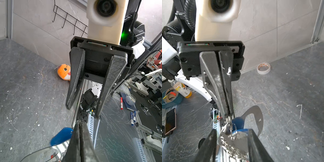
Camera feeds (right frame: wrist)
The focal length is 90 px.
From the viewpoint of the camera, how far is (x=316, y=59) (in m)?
0.621

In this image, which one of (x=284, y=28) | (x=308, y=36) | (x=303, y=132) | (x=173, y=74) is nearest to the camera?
(x=173, y=74)

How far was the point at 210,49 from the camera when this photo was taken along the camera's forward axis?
117 millimetres

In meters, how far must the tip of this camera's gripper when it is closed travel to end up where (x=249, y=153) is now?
0.024

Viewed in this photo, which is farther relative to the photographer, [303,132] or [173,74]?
[303,132]

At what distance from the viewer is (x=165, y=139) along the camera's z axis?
0.516 metres

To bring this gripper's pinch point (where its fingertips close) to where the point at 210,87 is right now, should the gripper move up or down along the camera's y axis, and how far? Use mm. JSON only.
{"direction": "up", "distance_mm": 41}

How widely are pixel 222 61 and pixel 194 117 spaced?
0.596 metres

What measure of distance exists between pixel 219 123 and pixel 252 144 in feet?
1.598

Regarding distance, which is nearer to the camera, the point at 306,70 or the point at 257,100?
the point at 257,100

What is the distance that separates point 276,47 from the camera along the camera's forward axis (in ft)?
2.441

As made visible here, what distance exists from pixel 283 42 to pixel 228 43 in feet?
2.330

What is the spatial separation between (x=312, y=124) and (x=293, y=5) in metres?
0.622

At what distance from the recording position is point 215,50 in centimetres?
11.7

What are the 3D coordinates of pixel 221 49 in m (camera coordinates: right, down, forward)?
(-0.030, -0.040, 0.122)

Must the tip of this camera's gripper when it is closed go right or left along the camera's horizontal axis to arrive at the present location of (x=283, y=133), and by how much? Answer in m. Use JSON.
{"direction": "right", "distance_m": 0.184}

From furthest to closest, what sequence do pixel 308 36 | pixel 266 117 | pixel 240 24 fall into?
pixel 308 36 > pixel 240 24 > pixel 266 117

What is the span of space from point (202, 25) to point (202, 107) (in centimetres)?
60.2

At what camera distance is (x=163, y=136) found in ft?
1.700

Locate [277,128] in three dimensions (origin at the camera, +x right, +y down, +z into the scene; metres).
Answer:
(0.150, 0.198, 0.428)

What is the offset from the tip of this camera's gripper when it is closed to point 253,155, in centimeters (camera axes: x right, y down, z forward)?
(2.1, 0.2, -2.3)

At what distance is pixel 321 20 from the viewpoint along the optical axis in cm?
67.5

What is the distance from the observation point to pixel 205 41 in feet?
0.415

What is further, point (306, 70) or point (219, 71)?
point (306, 70)

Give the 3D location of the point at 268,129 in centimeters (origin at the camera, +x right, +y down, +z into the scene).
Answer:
(11.4, 20.8, 43.1)

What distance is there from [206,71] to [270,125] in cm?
42.4

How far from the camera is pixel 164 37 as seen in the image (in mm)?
205
